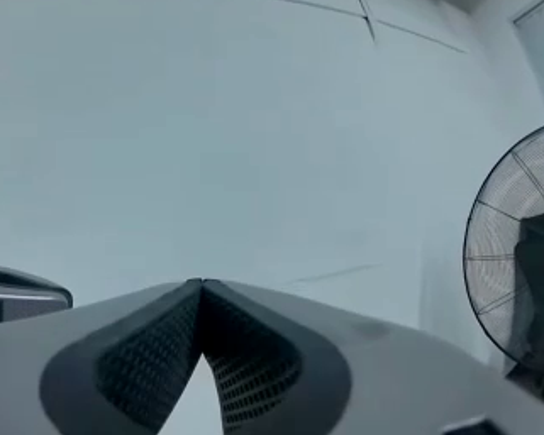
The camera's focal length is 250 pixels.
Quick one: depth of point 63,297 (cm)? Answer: It's about 16.5 cm away.
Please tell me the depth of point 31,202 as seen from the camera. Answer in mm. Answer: I'd say 521 mm.
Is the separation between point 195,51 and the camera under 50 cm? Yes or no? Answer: no
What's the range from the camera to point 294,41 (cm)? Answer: Approximately 86.5 cm.
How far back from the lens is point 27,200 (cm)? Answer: That's 51.6 cm.
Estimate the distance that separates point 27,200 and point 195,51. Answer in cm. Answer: 72.2 cm or so.
